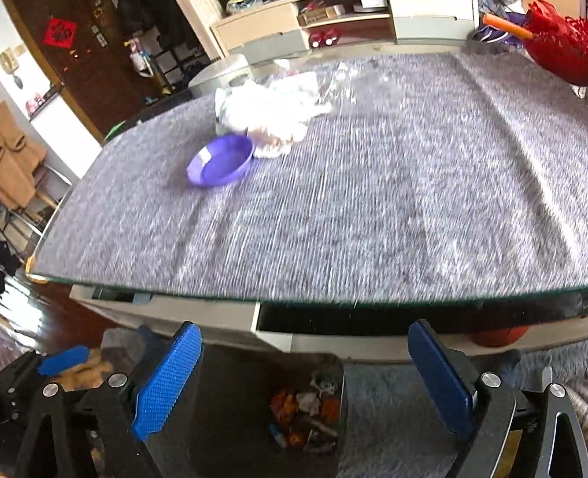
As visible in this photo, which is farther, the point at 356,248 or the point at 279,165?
the point at 279,165

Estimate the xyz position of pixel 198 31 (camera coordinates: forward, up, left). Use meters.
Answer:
(1.164, 1.216, 0.562)

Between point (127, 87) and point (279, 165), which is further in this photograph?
point (127, 87)

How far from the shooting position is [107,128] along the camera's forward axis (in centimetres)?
167.3

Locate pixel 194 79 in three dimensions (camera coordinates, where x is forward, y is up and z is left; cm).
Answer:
(120.3, 85.7, 53.5)

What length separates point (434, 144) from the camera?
21.0cm

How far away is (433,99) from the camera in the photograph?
249mm

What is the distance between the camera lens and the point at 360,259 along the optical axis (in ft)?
0.563

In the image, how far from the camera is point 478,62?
11.04 inches

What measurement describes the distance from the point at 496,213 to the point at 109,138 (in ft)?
2.973

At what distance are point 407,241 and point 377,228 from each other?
0.075 ft

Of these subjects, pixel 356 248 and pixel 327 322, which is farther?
pixel 327 322

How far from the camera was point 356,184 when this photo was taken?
0.210 metres

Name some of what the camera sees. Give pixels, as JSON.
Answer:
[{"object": "red lacy basket", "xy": [567, 50]}]

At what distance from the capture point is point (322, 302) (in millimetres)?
166

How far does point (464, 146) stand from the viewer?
0.650 feet

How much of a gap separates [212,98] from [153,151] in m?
0.146

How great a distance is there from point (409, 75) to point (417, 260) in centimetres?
28.2
